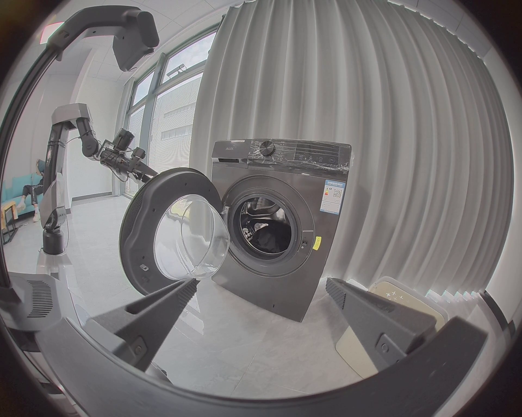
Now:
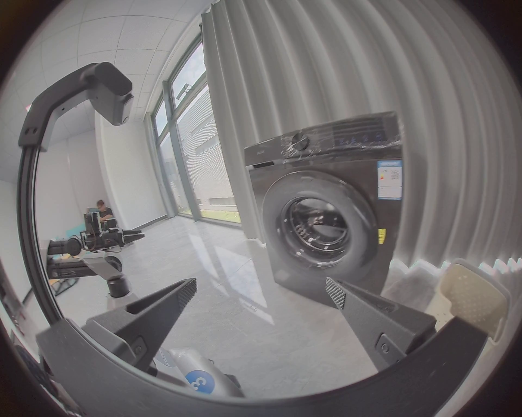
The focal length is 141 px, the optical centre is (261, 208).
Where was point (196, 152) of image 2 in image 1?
[161, 136]
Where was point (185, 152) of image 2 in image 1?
[152, 131]
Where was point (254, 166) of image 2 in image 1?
[220, 160]
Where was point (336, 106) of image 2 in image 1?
[307, 133]
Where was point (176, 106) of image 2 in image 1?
[163, 82]
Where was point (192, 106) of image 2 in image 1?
[177, 88]
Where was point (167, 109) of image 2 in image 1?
[152, 81]
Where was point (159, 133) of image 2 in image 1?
[134, 103]
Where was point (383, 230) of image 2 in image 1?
[319, 238]
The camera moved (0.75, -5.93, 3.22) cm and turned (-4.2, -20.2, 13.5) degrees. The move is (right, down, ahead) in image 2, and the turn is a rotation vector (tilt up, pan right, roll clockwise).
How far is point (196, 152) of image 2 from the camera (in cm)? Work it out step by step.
Match in image 1: (161, 136)
Lens distortion: too large to triangulate
Depth by eye ≈ 205.6 cm
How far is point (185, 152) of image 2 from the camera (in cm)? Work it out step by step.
Match in image 1: (152, 131)
Lens distortion: too large to triangulate
Depth by eye ≈ 228.3 cm
